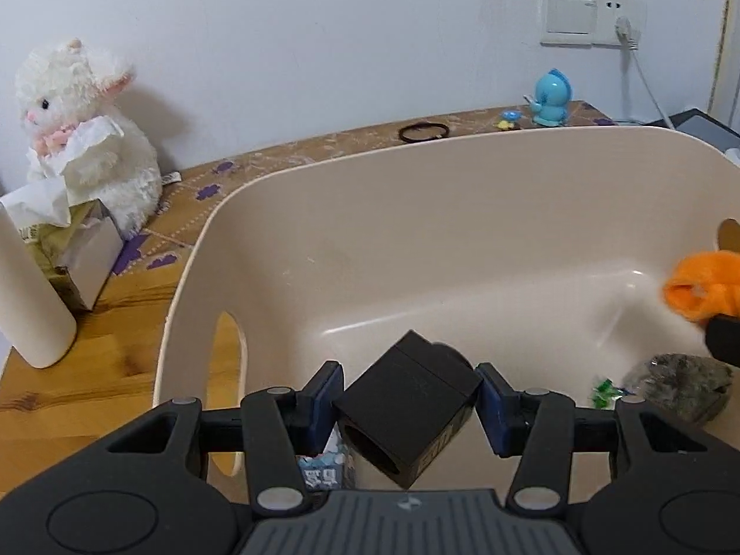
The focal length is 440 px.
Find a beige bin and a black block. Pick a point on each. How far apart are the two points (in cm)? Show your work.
Beige bin: pixel (527, 250), depth ≈ 28.1 cm
Black block: pixel (407, 406), depth ≈ 12.5 cm
Difference across the image ≈ 9.4 cm
Depth difference = 28.1 - 12.5 = 15.6 cm
Distance = sqrt(difference across the image^2 + depth difference^2) = sqrt(9.4^2 + 15.6^2) = 18.2 cm
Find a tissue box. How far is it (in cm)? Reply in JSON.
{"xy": [75, 255], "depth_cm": 30.3}
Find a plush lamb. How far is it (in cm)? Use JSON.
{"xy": [68, 86], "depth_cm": 30.5}
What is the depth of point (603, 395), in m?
0.22
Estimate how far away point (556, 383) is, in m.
0.24
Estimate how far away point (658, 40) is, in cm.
53.6
